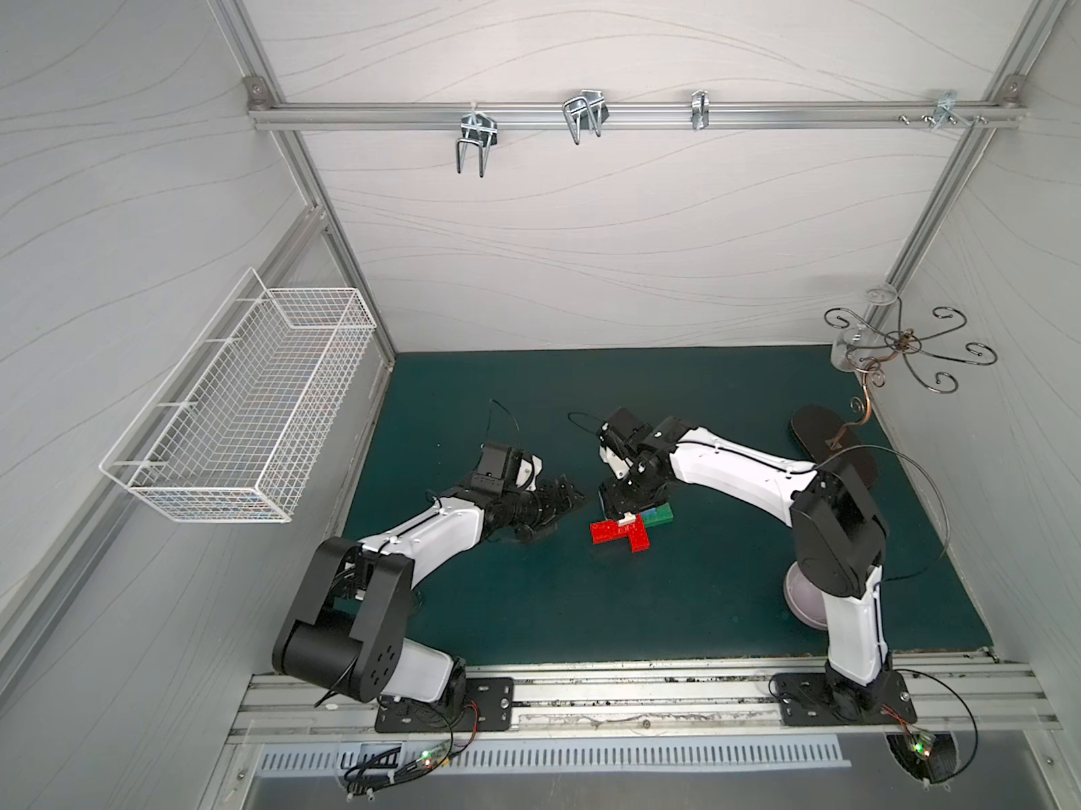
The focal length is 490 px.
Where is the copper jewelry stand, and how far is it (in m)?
(839, 448), 1.041 m
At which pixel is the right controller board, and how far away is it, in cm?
(931, 756), 73.5 cm
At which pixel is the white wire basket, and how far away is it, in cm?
(241, 422), 70.3 cm
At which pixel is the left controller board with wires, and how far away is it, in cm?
(364, 775), 70.9 cm
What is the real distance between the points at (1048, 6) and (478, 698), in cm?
132.5
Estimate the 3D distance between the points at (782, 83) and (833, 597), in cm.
78.4
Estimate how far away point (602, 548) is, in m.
0.915
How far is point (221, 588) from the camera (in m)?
0.712
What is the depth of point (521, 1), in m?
0.730
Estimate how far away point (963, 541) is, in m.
0.937
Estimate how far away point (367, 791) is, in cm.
68.3
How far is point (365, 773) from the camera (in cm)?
70.6
